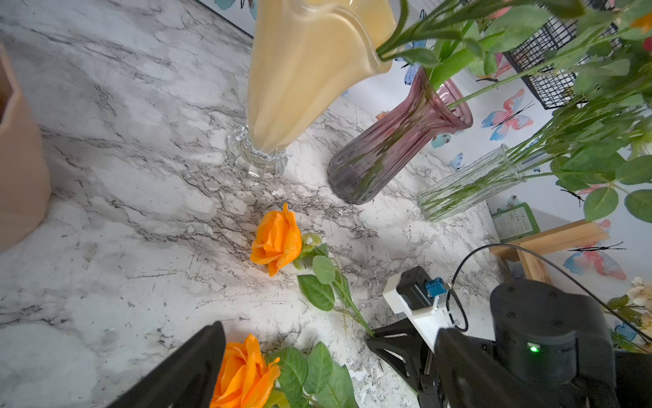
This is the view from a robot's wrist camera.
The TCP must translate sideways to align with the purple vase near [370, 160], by 6.2 cm right.
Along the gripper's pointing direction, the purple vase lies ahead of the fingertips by 27.5 cm.
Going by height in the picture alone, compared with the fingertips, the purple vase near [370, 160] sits higher.
